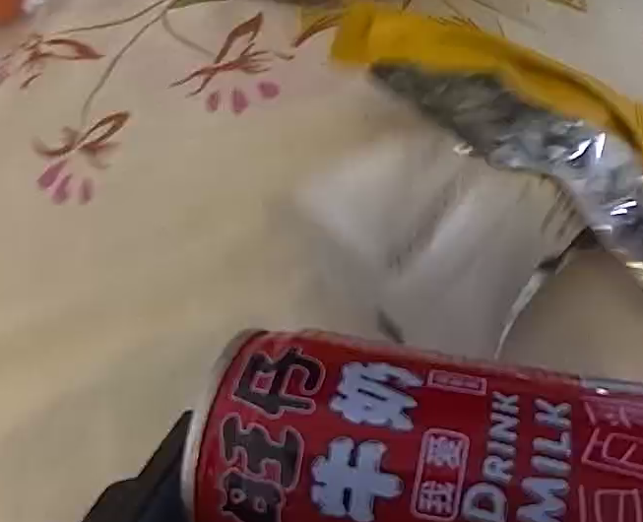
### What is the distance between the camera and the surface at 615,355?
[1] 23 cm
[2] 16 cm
2

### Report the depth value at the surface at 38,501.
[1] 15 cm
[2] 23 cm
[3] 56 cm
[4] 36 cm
1

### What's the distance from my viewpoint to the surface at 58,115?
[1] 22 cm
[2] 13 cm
1

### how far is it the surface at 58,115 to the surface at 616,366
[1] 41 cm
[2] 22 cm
2

